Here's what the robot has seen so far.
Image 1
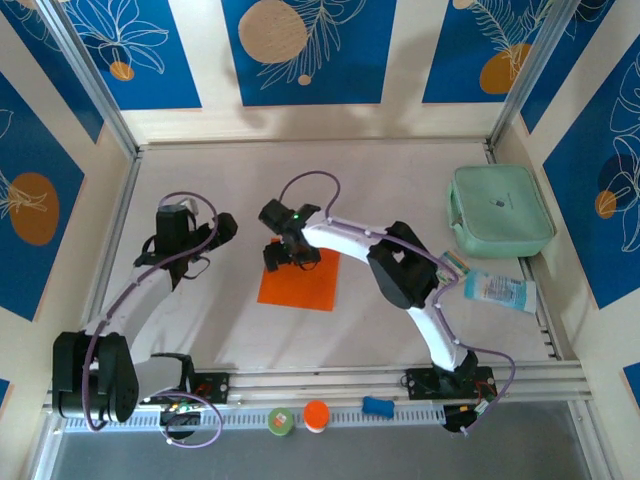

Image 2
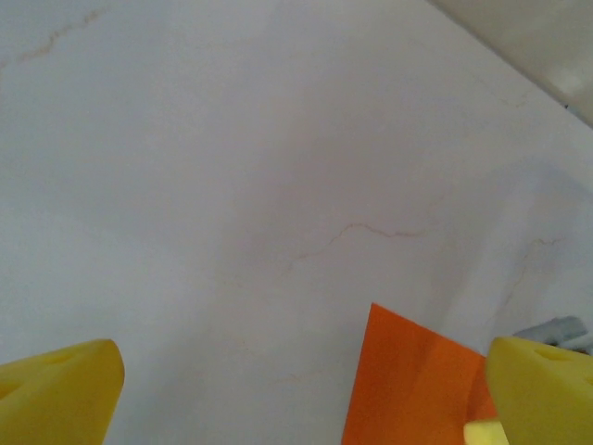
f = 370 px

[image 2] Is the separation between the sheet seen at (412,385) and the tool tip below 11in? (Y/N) Y
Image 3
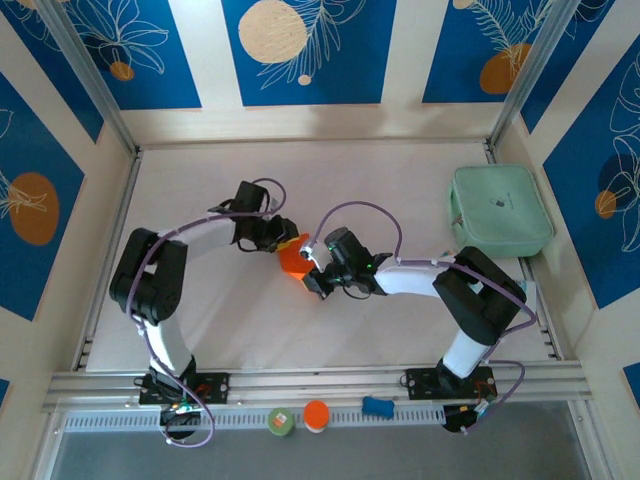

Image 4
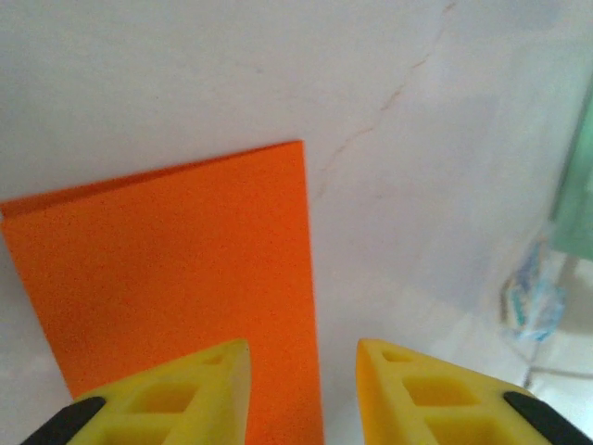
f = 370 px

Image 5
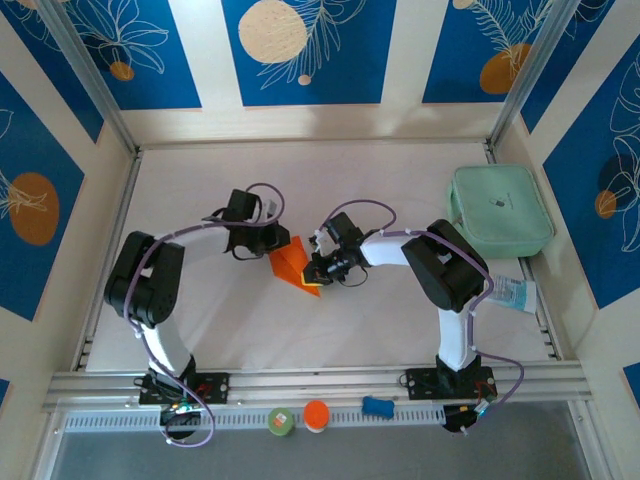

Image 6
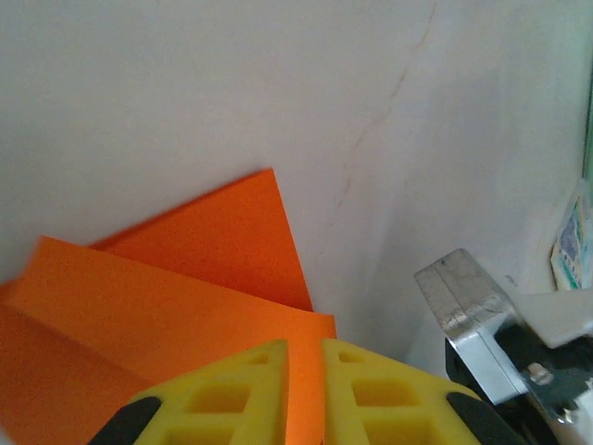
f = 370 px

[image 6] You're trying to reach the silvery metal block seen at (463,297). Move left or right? right
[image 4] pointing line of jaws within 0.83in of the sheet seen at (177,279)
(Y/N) N
